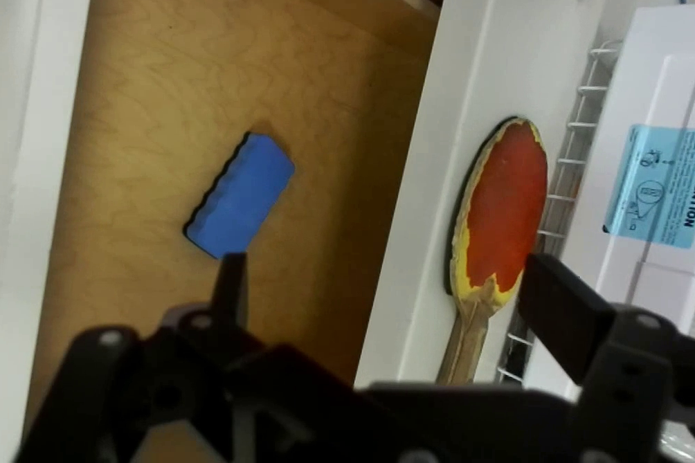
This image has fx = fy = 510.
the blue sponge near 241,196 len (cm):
11.0
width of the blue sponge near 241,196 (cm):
5.4
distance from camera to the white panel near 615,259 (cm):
43.2
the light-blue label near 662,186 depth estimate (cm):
41.6
